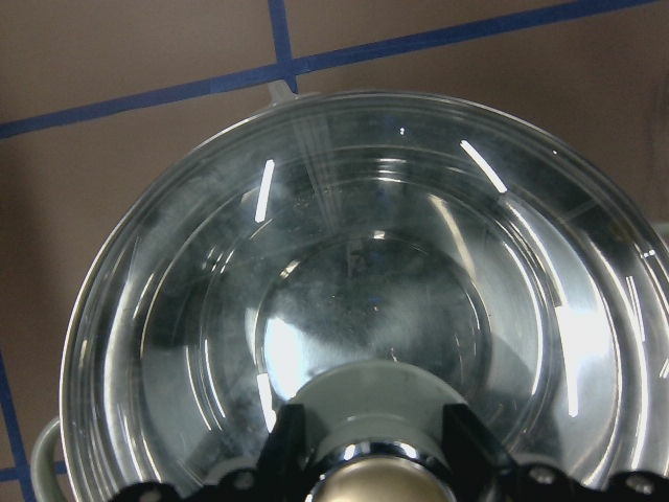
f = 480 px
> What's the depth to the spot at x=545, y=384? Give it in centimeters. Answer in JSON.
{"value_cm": 23.7}
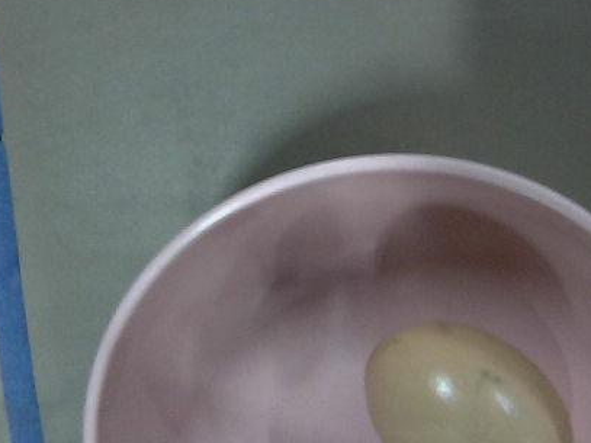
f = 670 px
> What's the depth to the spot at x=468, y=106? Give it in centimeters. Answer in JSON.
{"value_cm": 17.7}
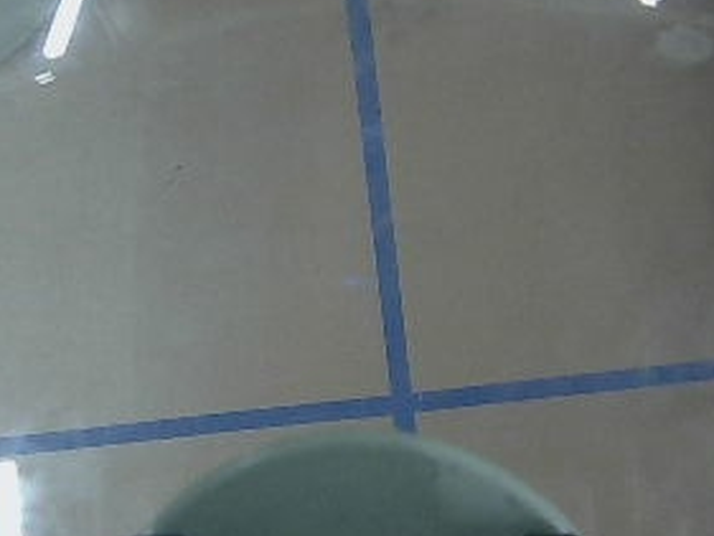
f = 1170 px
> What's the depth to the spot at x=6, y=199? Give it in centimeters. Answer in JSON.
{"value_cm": 54.0}
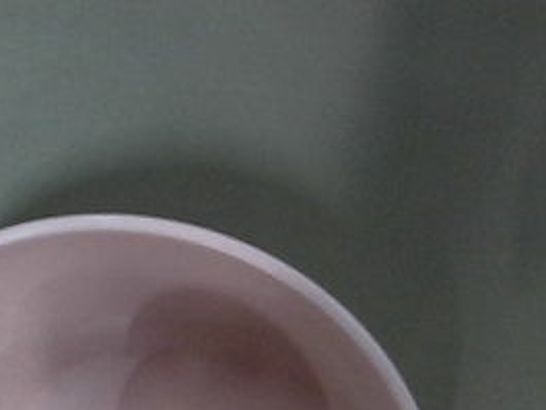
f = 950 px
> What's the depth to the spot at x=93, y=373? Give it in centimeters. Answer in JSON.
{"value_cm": 22.7}
